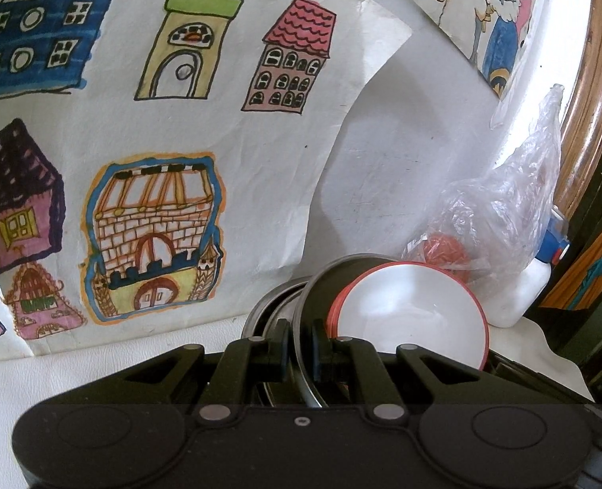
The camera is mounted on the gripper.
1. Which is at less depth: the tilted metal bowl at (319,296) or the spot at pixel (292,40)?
the spot at pixel (292,40)
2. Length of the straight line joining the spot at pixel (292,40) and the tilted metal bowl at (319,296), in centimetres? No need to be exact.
13 centimetres
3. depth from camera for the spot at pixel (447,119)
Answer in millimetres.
226 millimetres
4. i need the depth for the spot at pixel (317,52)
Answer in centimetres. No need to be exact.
13 centimetres
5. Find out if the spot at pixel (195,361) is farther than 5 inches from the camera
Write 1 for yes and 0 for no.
0
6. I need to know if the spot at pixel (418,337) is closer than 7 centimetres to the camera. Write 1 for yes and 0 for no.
0
